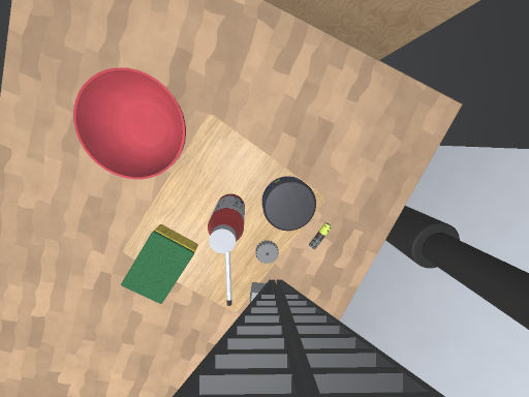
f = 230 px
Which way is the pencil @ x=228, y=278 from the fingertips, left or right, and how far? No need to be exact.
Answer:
left: 6 centimeters
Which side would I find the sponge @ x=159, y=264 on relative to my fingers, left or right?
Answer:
left
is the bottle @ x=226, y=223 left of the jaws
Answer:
yes
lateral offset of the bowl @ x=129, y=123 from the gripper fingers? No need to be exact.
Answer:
left: 20 centimeters
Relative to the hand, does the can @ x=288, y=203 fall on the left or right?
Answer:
right
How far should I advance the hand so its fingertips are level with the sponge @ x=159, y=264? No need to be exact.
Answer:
23 centimeters
